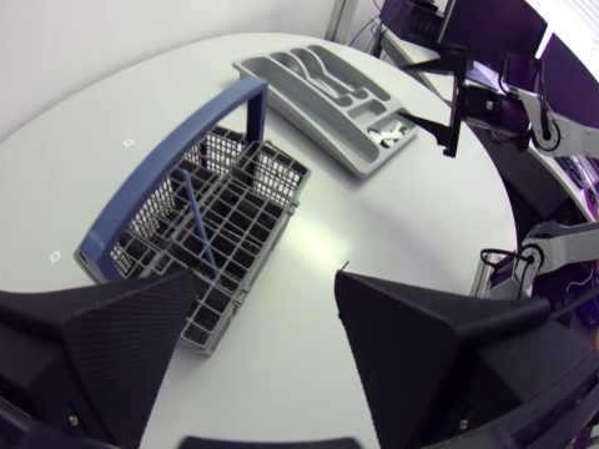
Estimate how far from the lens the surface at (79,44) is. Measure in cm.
I'd say 38.0 cm.
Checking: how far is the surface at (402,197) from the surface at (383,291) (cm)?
Around 45.5 cm, point to point.
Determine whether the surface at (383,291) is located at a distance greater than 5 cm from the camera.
Yes.
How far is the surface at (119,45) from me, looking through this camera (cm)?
Around 47.3 cm.
